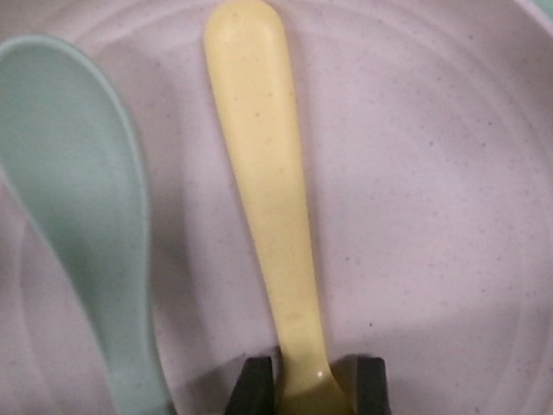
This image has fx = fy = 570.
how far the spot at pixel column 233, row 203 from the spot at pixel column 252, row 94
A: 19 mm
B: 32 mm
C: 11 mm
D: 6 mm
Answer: B
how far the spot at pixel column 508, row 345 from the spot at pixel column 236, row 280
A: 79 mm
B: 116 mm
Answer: A
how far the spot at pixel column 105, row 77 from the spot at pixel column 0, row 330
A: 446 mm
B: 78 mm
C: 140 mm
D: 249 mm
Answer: B
